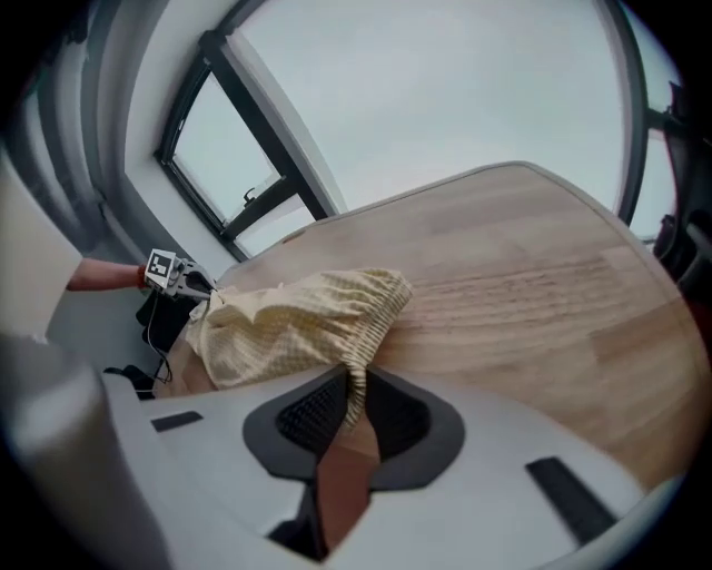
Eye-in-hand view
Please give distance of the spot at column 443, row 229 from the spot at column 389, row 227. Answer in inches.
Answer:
3.7 inches
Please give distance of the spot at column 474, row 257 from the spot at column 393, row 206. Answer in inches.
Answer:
9.0 inches
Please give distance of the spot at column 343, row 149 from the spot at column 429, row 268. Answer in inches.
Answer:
27.7 inches
